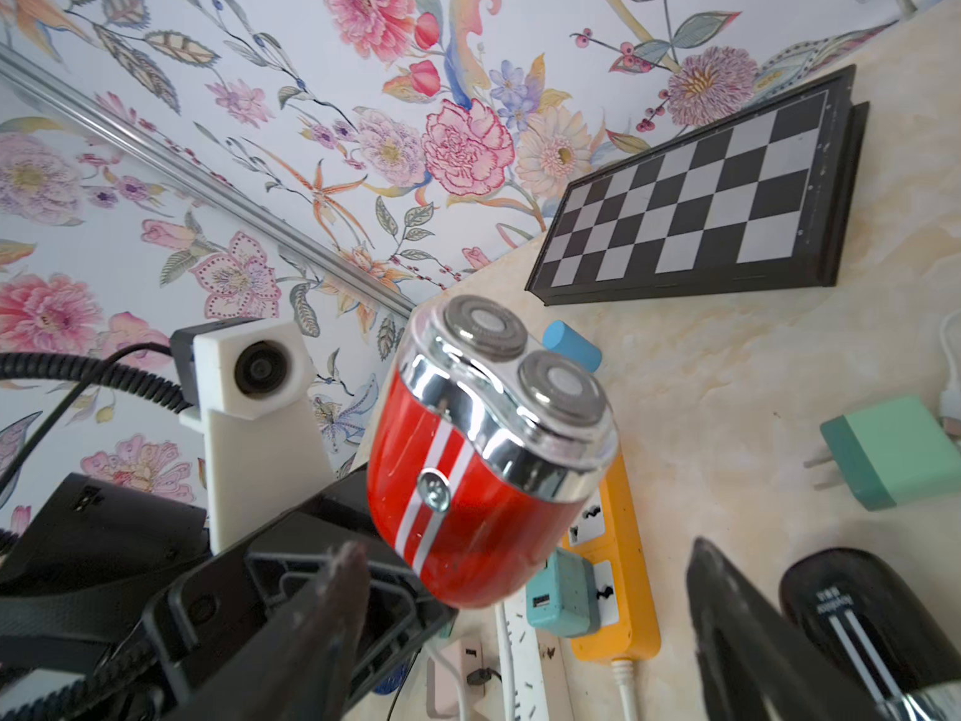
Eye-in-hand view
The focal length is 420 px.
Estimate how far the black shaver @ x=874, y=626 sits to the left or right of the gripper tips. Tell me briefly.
Looks like 14.9 centimeters right.
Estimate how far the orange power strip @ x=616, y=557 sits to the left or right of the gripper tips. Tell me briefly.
Looks like 5.9 centimeters right.
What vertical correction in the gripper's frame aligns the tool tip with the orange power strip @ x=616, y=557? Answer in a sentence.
It's 16.3 centimeters down in the gripper's frame.
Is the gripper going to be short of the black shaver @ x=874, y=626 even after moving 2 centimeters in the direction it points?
Yes
